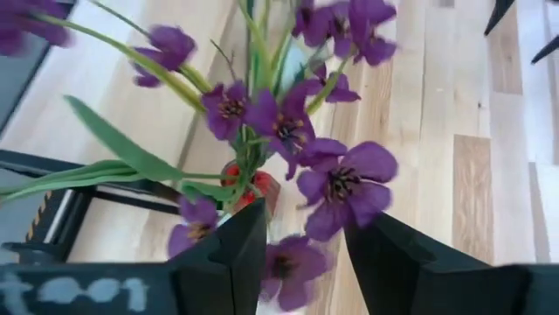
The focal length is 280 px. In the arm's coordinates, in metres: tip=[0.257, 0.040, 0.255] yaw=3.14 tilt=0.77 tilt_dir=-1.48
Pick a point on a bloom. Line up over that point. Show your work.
Bloom: at (362, 199)
Going straight down, the gripper lands at: (309, 261)
Gap right in the picture ≈ 0.016 m
Gap up in the picture ≈ -0.003 m
Picture right, in the arm's axes = (cos(yaw), sin(yaw)) = (cos(3.14), sin(3.14)) = (-1.000, 0.002)
Picture up, in the arm's axes = (-sin(yaw), cos(yaw)) = (-0.002, -1.000)
Move = gap right × picture right + gap up × picture up = 0.016 × (-1.000, 0.002) + (-0.003) × (-0.002, -1.000) = (-0.016, 0.003) m
Target = tip + move = (0.257, 0.040) + (-0.016, 0.003) = (0.241, 0.043) m
Distance to move = √((-0.016)² + 0.003²) = 0.016 m
Lined up before the move (within 0.02 m)? 0.016 < 0.02, so yes
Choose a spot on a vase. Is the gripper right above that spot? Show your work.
Vase: at (266, 184)
Going straight down, the gripper lands at: (309, 261)
Gap right in the picture ≈ -0.046 m
Gap up in the picture ≈ 0.082 m
Picture right, in the arm's axes = (cos(yaw), sin(yaw)) = (cos(3.14), sin(3.14)) = (-1.000, 0.002)
Picture up, in the arm's axes = (-sin(yaw), cos(yaw)) = (-0.002, -1.000)
Move = gap right × picture right + gap up × picture up = -0.046 × (-1.000, 0.002) + 0.082 × (-0.002, -1.000) = (0.046, -0.082) m
Target = tip + move = (0.257, 0.040) + (0.046, -0.082) = (0.303, -0.042) m
Distance to move = √(0.046² + (-0.082)²) = 0.094 m
Lined up (within 0.02 m)? 0.094 ≥ 0.02, so no
